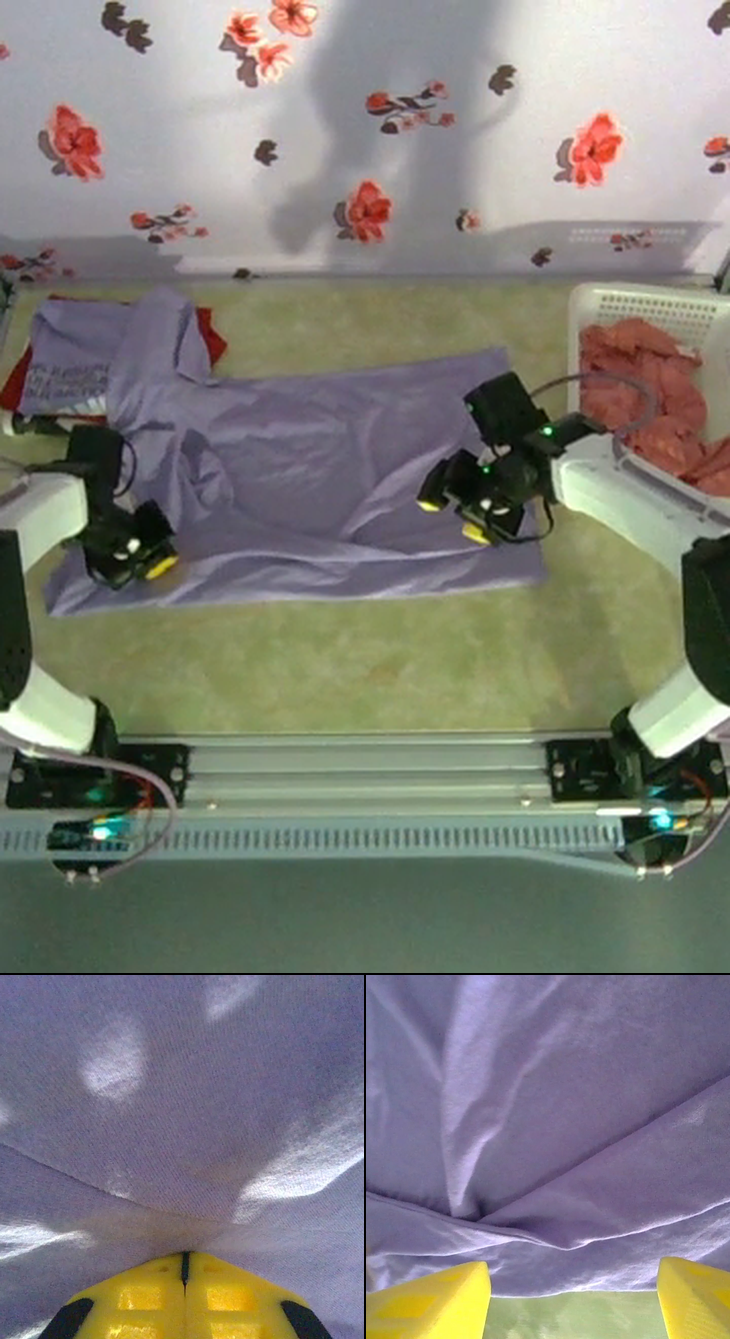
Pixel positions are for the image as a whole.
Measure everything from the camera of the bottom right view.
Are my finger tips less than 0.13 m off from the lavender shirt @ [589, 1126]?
Yes.
